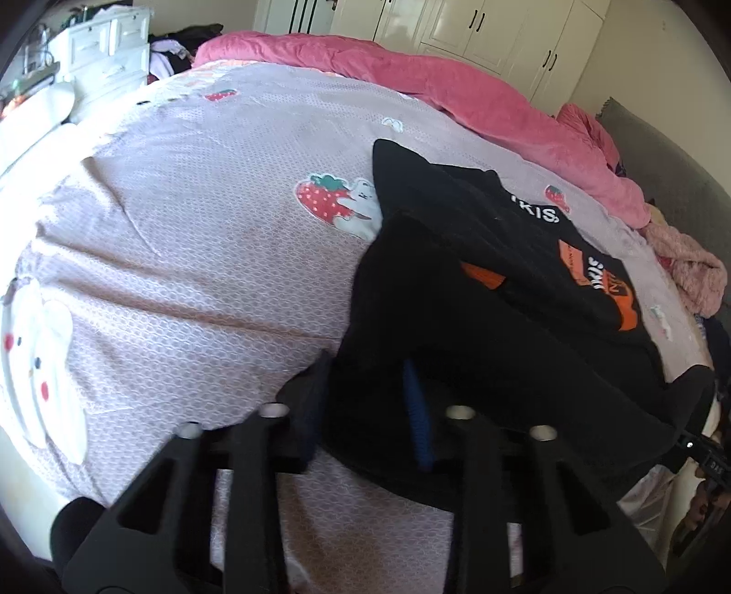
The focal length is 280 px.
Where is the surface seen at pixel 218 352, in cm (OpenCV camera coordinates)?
(-6.7, 2.8, 11.4)

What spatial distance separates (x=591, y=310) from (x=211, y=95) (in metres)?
0.573

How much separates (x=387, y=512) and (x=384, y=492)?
0.034 ft

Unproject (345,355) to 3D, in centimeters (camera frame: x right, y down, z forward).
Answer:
(-0.9, 2.8, 12.3)

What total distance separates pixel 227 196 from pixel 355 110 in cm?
27.3

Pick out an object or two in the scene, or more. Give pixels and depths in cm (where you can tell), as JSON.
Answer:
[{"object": "pink duvet", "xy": [411, 77], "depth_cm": 50.8}, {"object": "small black garment", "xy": [494, 292]}, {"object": "lilac bedspread", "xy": [205, 238], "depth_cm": 15.6}]

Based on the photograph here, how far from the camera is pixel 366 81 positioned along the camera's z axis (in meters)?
0.526

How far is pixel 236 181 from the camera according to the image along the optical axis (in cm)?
20.4

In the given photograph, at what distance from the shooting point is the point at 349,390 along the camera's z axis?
0.119 m

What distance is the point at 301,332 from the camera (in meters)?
0.137

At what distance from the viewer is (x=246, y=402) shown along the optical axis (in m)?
0.108

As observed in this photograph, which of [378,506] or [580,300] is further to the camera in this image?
[580,300]

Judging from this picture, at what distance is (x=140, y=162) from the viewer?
0.190 metres

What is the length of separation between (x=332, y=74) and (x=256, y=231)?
0.613 metres

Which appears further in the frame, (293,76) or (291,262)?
(293,76)

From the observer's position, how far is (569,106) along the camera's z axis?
2.660ft

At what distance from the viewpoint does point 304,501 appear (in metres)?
0.092

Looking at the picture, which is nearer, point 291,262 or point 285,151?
point 291,262
